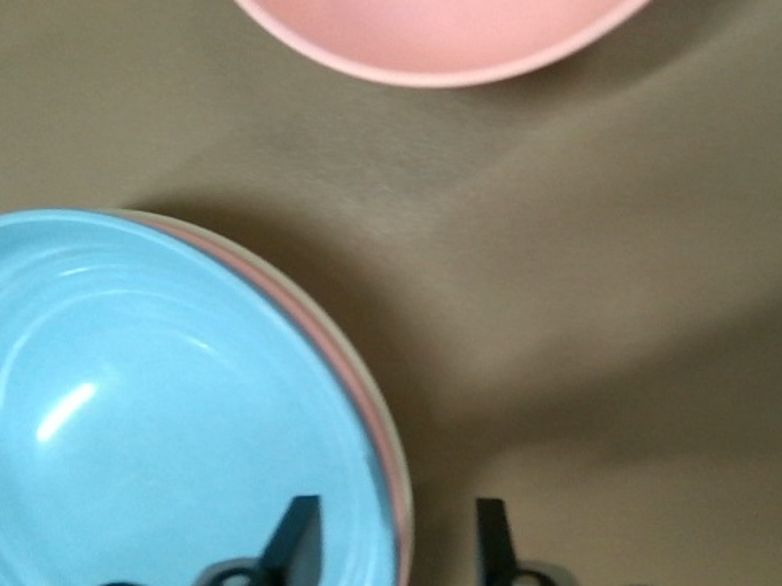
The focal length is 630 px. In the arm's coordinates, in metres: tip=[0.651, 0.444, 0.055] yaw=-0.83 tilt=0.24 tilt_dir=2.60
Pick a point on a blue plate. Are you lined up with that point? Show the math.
Blue plate: at (132, 411)
Spot straight below the gripper: (445, 453)
Gap right in the picture: about -0.113 m
Gap up in the picture: about 0.011 m
Picture right, in the arm's axes = (cos(yaw), sin(yaw)) = (cos(-0.83), sin(-0.83)) = (0.675, -0.738)
Picture up, in the arm's axes = (-sin(yaw), cos(yaw)) = (0.738, 0.675)
Move = gap right * picture right + gap up * picture up = -0.113 * (0.675, -0.738) + 0.011 * (0.738, 0.675) = (-0.068, 0.091) m
New position = tip + move = (0.651, 0.444) + (-0.068, 0.091) = (0.583, 0.535) m
Distance to move = sqrt((-0.068)^2 + 0.091^2) = 0.114 m
Lined up (within 0.02 m)? 0.114 >= 0.02, so no
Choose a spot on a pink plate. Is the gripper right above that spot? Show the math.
Pink plate: at (390, 0)
Spot straight below the gripper: (445, 453)
Gap right in the picture: about -0.009 m
Gap up in the picture: about 0.141 m
Picture right, in the arm's axes = (cos(yaw), sin(yaw)) = (cos(-0.83), sin(-0.83)) = (0.675, -0.738)
Picture up, in the arm's axes = (-sin(yaw), cos(yaw)) = (0.738, 0.675)
Move = gap right * picture right + gap up * picture up = -0.009 * (0.675, -0.738) + 0.141 * (0.738, 0.675) = (0.098, 0.102) m
New position = tip + move = (0.651, 0.444) + (0.098, 0.102) = (0.749, 0.546) m
Distance to move = sqrt(0.098^2 + 0.102^2) = 0.141 m
Lined up (within 0.02 m)? 0.141 >= 0.02, so no
